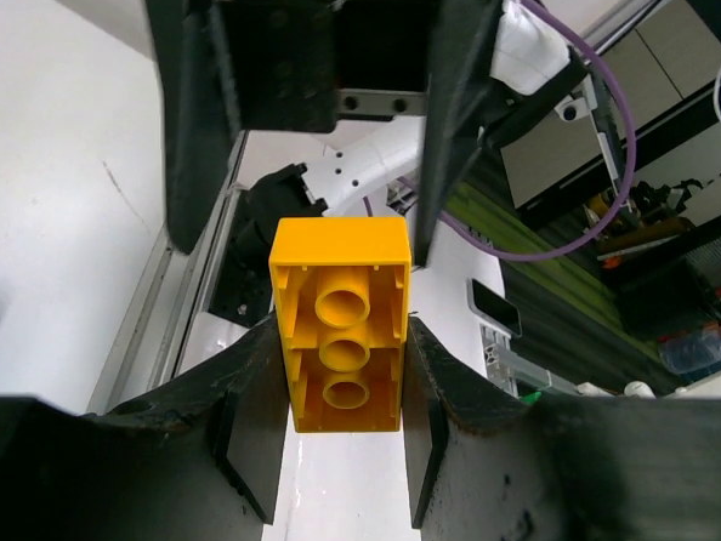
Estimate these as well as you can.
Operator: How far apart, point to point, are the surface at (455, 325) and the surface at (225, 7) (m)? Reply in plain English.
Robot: A straight line from the surface at (455, 325) to the surface at (225, 7) would be 0.730 m long.
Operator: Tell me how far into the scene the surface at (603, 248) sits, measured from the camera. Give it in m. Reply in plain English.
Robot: The estimated depth of the surface at (603, 248) from the camera is 4.571 m.
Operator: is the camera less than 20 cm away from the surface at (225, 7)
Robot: yes
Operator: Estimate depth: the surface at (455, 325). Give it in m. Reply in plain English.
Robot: The surface at (455, 325) lies at roughly 0.835 m from the camera.
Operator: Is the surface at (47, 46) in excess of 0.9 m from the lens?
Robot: no
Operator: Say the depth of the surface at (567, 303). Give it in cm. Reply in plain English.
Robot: Relative to the camera, the surface at (567, 303) sits at a depth of 364.8 cm.
